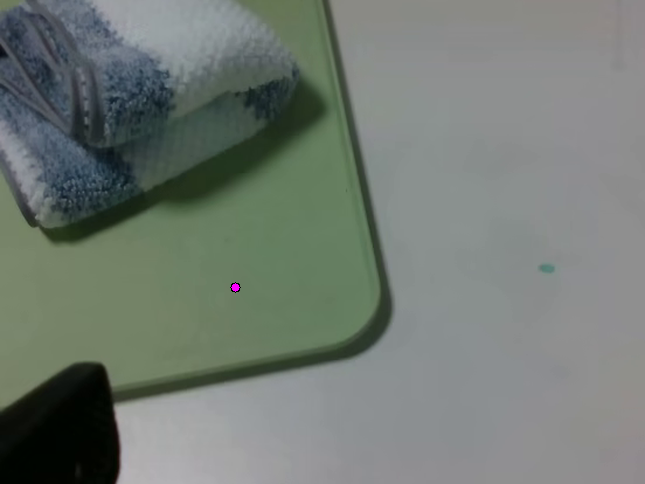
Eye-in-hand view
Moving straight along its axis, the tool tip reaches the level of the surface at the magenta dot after 25.3 cm.
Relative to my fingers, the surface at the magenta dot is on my left.
